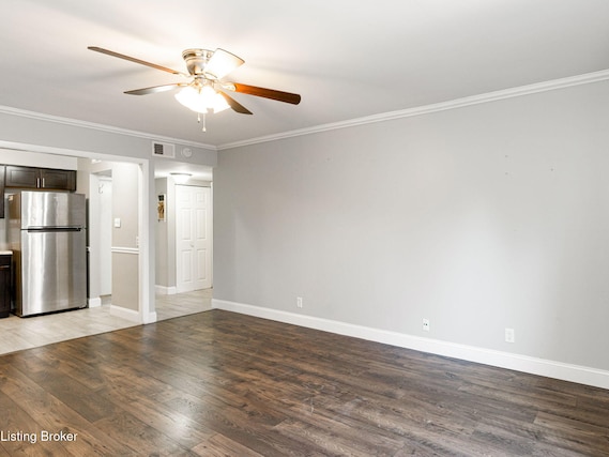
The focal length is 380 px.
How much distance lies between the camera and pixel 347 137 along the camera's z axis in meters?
4.54

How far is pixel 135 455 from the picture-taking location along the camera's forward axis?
2.20 meters

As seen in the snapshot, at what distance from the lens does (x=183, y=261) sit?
292 inches

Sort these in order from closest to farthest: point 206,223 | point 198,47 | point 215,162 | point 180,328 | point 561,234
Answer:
point 198,47, point 561,234, point 180,328, point 215,162, point 206,223

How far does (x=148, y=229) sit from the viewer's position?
5141 millimetres

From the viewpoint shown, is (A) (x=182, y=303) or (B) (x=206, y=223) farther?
(B) (x=206, y=223)

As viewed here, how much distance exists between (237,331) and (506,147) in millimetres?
3571

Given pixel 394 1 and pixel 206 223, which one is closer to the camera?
pixel 394 1

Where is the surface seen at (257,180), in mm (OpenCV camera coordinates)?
(-678, -691, 5468)

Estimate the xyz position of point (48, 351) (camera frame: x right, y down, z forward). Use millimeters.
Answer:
(-2703, 1300, 3996)

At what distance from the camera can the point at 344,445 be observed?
7.60ft

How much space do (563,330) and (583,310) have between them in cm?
23

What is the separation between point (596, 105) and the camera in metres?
3.13

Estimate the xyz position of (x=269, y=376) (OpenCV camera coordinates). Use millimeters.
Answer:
(-312, 1298, 3352)

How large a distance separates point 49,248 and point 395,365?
5.24m

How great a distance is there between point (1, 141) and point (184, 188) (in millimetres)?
3738

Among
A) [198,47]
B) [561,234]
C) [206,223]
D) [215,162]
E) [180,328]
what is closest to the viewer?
[198,47]

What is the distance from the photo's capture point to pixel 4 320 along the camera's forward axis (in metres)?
5.34

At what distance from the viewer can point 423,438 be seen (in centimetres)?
240

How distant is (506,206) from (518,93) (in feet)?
3.28

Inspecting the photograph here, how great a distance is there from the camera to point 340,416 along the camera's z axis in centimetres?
266

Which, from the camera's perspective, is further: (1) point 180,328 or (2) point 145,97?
(1) point 180,328

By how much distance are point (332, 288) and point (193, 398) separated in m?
2.22
